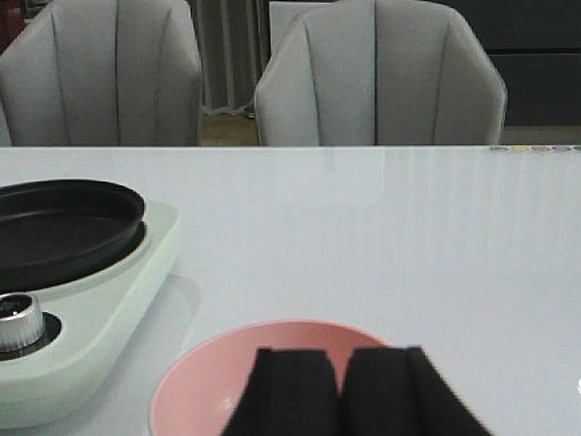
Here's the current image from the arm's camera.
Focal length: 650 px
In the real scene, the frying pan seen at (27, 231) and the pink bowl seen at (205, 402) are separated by 26 centimeters, point to point.
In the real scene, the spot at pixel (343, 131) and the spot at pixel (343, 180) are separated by 58 centimeters, point to point.
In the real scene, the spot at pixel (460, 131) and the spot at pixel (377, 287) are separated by 79 centimeters, point to point.
